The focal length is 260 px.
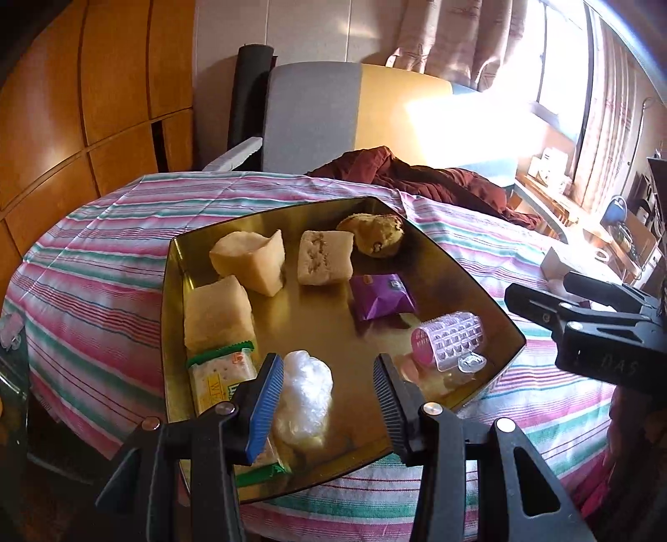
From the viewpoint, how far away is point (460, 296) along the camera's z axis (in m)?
0.238

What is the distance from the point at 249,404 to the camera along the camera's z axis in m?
0.078

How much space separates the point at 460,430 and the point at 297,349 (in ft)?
0.575

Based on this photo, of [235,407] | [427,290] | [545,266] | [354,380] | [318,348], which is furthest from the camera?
[545,266]

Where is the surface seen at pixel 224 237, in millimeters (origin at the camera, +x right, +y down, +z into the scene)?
(-117, -61, 270)

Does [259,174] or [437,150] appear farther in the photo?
[437,150]

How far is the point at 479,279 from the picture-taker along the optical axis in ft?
1.016

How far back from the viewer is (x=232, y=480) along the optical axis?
0.049 meters

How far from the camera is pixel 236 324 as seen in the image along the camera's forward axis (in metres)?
0.197

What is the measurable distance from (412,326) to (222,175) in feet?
1.751

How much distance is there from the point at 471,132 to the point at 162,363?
120.2 cm

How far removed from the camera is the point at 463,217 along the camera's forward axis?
0.453m

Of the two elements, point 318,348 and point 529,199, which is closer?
point 318,348

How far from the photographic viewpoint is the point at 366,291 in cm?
24.0

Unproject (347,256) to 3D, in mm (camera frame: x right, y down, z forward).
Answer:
(20, -37, 271)

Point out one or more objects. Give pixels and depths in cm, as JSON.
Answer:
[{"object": "pink hair roller", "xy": [448, 340], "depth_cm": 18.7}, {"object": "green-edged cracker packet", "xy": [217, 375], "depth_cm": 17.5}, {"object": "white plastic wad", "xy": [304, 396], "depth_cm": 15.3}, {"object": "gold tray", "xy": [175, 300], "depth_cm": 22.0}, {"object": "muffin", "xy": [373, 236], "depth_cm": 28.5}, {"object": "purple packet", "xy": [382, 297], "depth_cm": 23.4}]

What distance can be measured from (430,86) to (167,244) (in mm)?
1081

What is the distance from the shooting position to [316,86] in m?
0.777
